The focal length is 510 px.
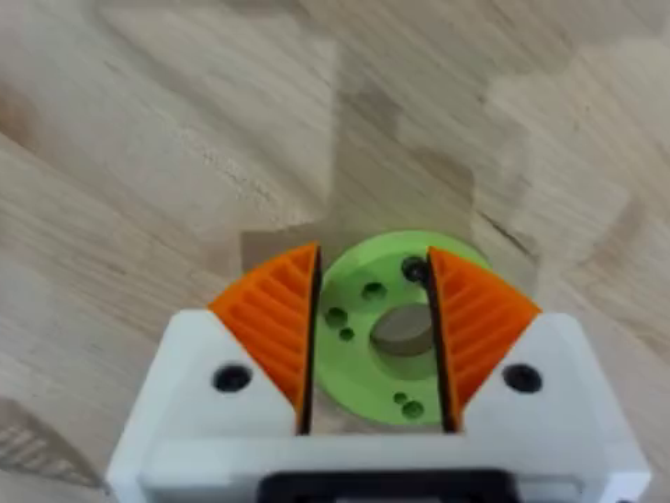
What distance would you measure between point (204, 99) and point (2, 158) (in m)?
0.084

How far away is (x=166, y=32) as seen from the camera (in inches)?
7.40

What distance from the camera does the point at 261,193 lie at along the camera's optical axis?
210mm

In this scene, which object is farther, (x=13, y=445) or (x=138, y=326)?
(x=13, y=445)

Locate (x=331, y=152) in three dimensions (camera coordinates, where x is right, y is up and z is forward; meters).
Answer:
(-0.001, 0.039, 0.203)

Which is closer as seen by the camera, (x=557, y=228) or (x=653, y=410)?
(x=557, y=228)

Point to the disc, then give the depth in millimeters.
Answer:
(373, 302), 208 millimeters

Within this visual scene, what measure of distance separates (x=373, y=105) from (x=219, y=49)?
6.0 cm

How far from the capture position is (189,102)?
197mm

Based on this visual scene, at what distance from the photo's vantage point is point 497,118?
7.72 inches

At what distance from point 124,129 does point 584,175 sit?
0.603 ft

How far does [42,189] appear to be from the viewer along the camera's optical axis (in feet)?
0.693

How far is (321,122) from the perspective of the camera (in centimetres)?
19.8

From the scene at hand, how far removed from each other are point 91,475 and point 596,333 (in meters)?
0.259

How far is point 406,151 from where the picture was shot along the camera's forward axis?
0.202 metres

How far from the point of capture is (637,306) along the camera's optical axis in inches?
8.90

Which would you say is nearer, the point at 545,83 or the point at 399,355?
the point at 545,83

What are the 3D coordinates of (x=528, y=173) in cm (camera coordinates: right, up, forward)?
(7.9, 3.2, 20.4)
